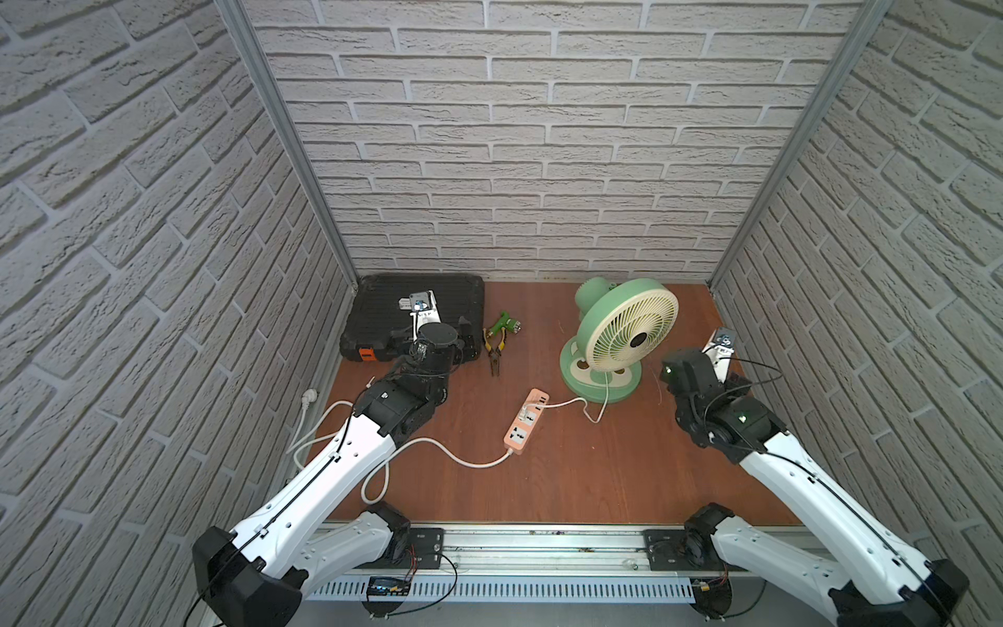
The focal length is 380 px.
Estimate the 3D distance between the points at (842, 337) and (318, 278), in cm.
126.4
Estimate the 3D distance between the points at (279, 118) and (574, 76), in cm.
65.9
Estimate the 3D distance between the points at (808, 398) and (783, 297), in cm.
25.1
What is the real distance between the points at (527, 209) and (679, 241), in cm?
47.7
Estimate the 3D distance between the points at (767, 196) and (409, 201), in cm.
95.3
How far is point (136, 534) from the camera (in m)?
0.55
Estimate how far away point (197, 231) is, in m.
0.64
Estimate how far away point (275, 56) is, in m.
0.78
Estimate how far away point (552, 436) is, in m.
0.90
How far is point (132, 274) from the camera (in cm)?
53.3
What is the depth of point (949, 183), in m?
0.58
